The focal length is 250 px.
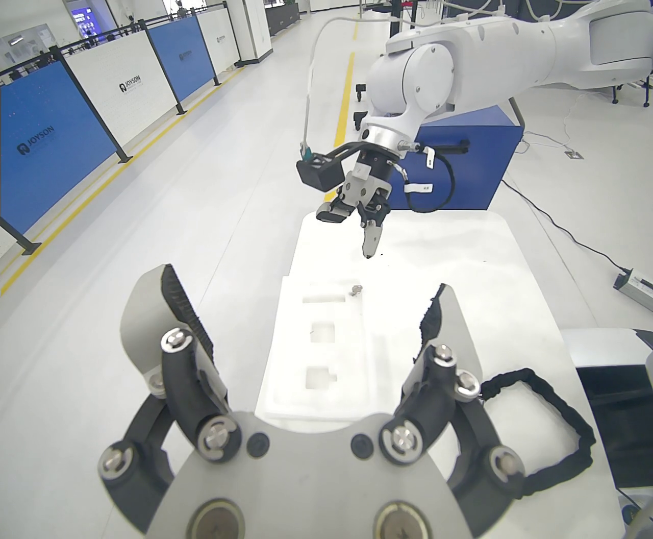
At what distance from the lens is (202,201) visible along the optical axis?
202.1 centimetres

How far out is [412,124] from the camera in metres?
0.31

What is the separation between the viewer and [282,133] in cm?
265.8

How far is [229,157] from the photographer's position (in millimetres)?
2460

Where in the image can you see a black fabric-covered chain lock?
(551, 423)

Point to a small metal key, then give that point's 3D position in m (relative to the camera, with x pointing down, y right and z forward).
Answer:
(356,291), at (0.038, 0.098, 0.547)

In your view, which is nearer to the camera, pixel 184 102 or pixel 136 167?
pixel 136 167

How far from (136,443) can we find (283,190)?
2.04 metres

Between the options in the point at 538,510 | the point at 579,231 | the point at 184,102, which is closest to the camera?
the point at 538,510

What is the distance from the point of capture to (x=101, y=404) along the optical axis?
1070 millimetres

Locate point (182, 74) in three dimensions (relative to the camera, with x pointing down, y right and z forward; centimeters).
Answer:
(-310.3, -201.3, 358.9)

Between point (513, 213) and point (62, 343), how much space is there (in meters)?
2.88

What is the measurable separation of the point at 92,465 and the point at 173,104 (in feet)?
14.32

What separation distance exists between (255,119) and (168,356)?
3615 millimetres

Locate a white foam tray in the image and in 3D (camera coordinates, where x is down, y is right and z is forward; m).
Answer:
(286, 403), at (0.224, -0.044, 0.419)

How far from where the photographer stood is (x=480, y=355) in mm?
463

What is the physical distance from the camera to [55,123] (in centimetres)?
204.3

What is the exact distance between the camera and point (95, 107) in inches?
94.13

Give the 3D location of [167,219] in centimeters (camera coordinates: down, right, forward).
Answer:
(-43.7, -116.9, 192.9)

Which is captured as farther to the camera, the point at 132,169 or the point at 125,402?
the point at 132,169

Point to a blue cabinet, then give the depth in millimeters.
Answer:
(459,168), 697 millimeters
